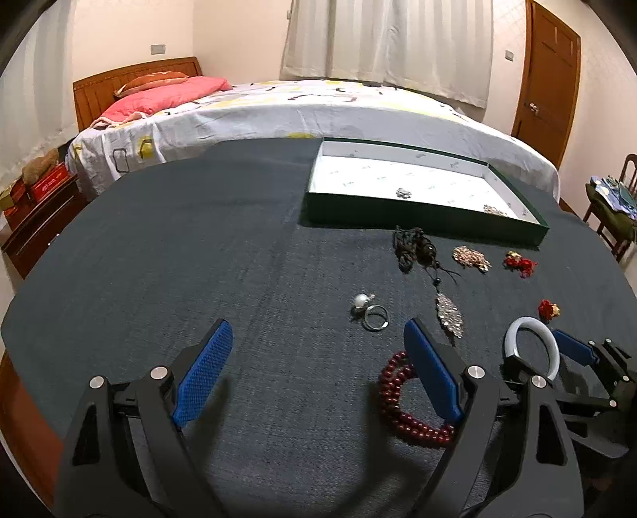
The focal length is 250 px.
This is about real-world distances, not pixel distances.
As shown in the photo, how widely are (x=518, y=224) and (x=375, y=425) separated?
27.3cm

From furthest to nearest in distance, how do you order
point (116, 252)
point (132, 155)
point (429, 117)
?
point (132, 155) → point (429, 117) → point (116, 252)

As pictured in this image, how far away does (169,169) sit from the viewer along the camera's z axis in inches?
14.80

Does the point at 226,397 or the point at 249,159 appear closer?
the point at 226,397

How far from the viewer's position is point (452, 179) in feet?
1.19

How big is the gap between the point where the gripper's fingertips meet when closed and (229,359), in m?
0.07

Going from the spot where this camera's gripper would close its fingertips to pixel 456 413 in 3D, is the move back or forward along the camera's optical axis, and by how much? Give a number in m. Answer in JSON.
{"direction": "back", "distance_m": 0.074}

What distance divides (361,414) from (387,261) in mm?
134

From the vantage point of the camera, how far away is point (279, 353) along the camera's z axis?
152mm

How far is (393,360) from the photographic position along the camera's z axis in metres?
0.14

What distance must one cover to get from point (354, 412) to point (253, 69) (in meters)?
2.26

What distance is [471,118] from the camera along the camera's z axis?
1.53 m

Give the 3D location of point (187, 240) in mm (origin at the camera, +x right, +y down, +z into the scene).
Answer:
(-139, -17, 232)

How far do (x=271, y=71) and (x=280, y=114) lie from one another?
1552 mm

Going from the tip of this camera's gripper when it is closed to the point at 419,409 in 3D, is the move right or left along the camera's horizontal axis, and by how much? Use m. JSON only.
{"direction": "right", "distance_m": 0.063}

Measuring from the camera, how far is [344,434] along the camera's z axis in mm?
114

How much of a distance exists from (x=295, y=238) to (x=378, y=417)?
17.1 centimetres

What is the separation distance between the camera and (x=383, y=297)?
0.615 ft

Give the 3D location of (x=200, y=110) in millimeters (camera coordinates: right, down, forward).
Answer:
(-357, -441, 581)

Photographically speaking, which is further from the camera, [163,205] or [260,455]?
[163,205]

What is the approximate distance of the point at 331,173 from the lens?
347 millimetres

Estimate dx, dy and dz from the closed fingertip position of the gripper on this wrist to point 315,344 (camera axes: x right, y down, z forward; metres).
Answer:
(-0.002, 0.023, 0.028)

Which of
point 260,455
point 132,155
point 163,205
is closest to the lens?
point 260,455

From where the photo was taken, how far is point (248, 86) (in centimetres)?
141.0

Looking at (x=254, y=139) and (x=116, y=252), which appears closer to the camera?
(x=116, y=252)

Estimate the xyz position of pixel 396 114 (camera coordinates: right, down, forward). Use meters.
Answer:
(0.193, -0.355, 0.515)

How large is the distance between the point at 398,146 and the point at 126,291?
44.0cm
